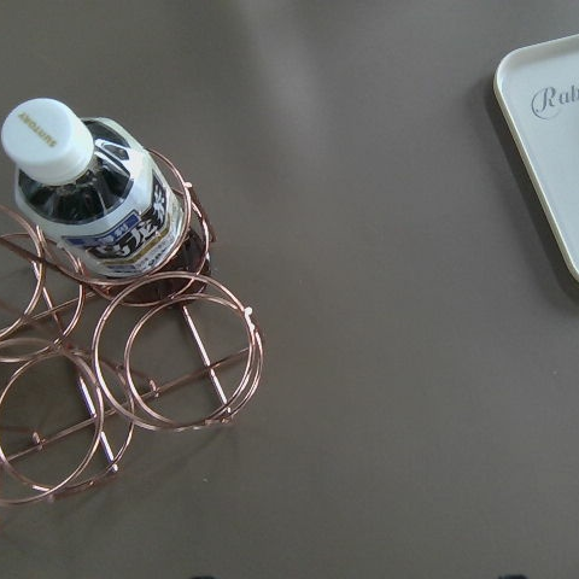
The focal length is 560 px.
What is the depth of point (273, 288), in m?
0.429
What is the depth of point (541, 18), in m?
0.492
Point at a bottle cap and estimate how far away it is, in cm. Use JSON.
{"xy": [47, 141], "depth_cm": 22.2}
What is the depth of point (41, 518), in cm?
38.7
